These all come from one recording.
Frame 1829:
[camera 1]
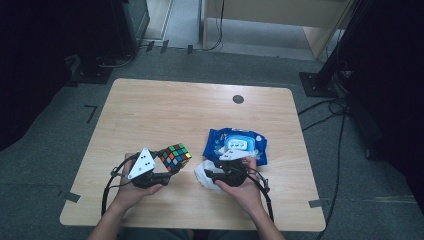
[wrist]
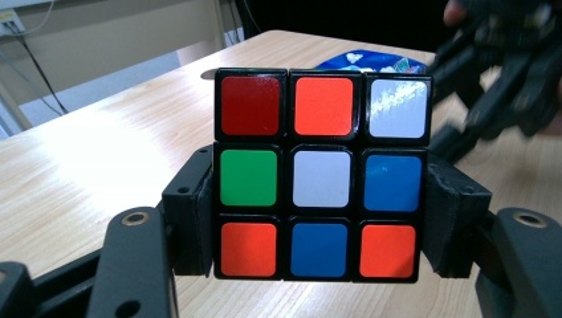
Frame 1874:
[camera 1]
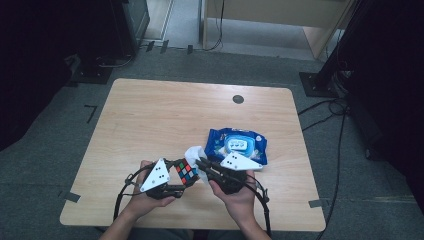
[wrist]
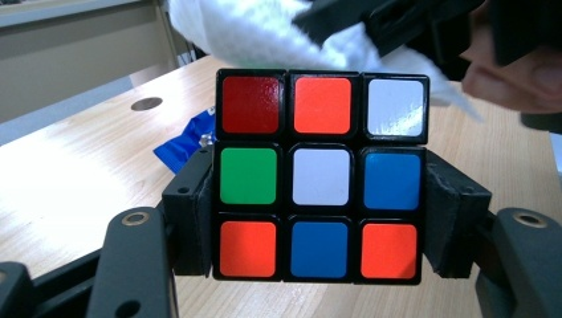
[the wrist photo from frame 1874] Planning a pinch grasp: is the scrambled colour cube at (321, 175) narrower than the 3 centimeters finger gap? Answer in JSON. {"value": false}
